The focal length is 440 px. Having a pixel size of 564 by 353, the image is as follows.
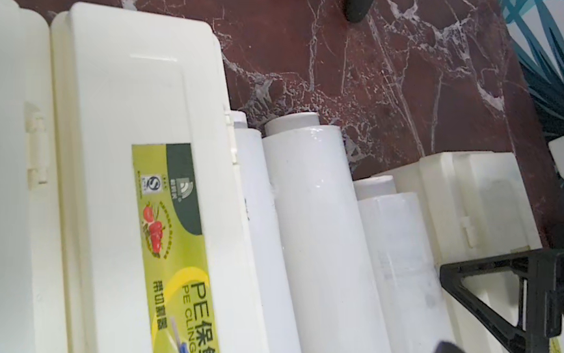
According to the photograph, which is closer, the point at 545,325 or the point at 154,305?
the point at 154,305

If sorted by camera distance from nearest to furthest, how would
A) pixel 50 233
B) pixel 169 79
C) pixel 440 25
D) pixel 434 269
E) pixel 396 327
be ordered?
1. pixel 50 233
2. pixel 169 79
3. pixel 396 327
4. pixel 434 269
5. pixel 440 25

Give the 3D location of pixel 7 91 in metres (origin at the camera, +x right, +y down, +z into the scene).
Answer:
(-0.103, -0.029, 0.147)

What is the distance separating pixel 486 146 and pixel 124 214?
1.723ft

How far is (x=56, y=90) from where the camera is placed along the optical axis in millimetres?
170

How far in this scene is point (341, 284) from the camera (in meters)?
0.295

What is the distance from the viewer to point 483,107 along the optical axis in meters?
0.614

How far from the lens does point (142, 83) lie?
0.612 feet

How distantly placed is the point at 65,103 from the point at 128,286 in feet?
0.242

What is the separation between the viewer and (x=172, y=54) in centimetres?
20.0

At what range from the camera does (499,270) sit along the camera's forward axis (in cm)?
33.3

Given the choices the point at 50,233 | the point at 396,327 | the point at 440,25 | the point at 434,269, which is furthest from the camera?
the point at 440,25

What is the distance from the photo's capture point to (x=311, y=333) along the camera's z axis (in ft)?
0.937

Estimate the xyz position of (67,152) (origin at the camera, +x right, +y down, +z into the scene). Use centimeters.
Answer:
(-8.7, -0.9, 16.6)

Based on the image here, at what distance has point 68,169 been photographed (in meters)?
0.165

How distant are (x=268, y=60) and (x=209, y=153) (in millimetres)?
187

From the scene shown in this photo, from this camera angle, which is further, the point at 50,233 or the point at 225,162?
the point at 225,162

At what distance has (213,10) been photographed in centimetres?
34.2

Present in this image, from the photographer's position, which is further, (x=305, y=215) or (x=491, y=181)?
(x=491, y=181)

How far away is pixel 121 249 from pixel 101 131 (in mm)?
45

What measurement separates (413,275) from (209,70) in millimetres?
208

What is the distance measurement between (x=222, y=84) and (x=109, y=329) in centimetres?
12.3

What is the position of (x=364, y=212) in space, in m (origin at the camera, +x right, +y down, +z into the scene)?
(0.056, 0.022, 0.337)
